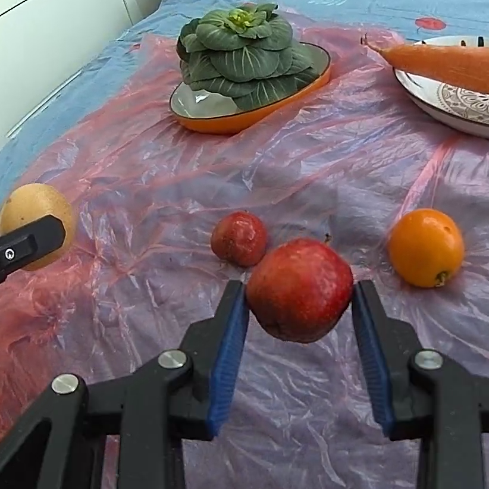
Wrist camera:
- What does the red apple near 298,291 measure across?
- Looks like 3.0 centimetres.
